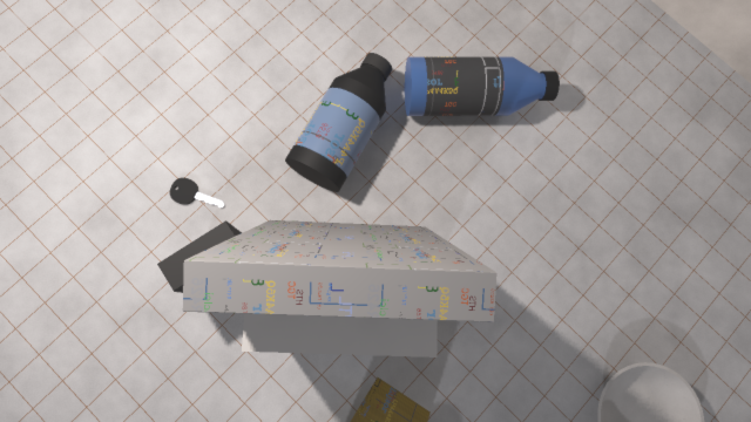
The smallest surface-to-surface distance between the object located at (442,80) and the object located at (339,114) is 1.5 centimeters.
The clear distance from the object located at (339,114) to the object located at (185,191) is 7.6 centimeters.
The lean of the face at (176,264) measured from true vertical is 90°.
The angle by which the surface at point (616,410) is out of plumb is 86°.
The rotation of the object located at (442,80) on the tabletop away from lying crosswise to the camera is 2°.
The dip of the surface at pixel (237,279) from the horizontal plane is 15°.
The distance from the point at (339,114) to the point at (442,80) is 10.5 centimeters.
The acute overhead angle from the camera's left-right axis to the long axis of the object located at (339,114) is 62°.
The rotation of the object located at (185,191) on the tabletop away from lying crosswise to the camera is 20°.
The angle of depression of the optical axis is 78°.
